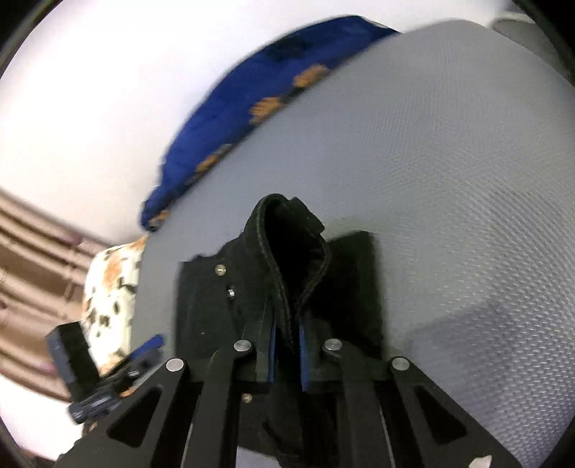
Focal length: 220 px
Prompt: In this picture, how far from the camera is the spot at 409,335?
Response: about 4.6 inches

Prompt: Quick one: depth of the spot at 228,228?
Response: about 12.4 inches

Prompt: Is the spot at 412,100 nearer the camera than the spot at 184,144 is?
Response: yes

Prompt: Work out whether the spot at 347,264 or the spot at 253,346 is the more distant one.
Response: the spot at 347,264

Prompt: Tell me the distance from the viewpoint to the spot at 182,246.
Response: about 16.9 inches

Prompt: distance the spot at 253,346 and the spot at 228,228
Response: about 10.2 inches

